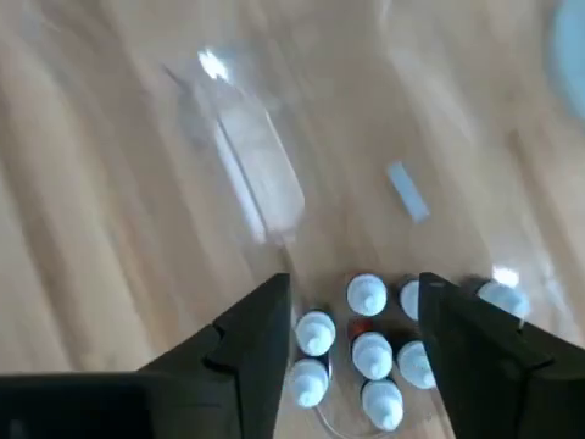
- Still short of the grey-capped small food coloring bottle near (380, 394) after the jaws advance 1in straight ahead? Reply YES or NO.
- YES
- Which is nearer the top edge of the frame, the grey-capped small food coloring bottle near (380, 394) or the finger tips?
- The finger tips are nearer the top of the frame than the grey-capped small food coloring bottle near (380, 394).
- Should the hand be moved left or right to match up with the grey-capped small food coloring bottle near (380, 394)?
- Hmm, right.
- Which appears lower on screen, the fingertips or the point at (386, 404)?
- The point at (386, 404) is lower in the picture.
